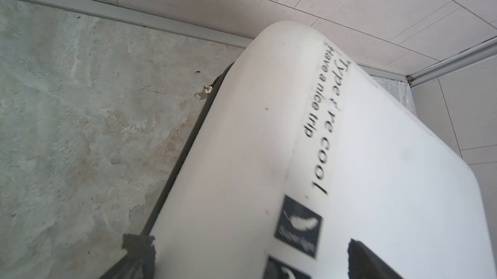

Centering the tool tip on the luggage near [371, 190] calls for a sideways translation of 8.1 cm right.
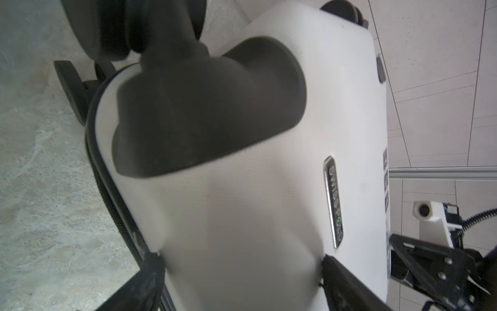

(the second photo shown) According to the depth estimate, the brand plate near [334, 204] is 11.3 cm from the camera.
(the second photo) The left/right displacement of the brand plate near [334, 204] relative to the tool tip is 6.2 cm right.
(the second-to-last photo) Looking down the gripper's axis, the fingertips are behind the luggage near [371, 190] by 5.0 cm.
